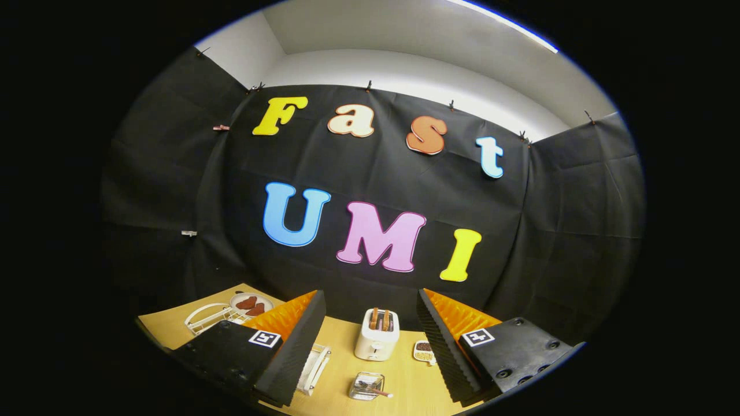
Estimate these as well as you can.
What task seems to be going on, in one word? Cooking
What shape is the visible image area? It is roughly oval, with black all around it.
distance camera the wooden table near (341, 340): approx. 0.564 meters
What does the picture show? A fisheye view past two gripper fingers shows a wooden table with kitchen items, in front of a black cloth backdrop with colourful letters.
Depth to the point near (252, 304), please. approx. 0.602 meters
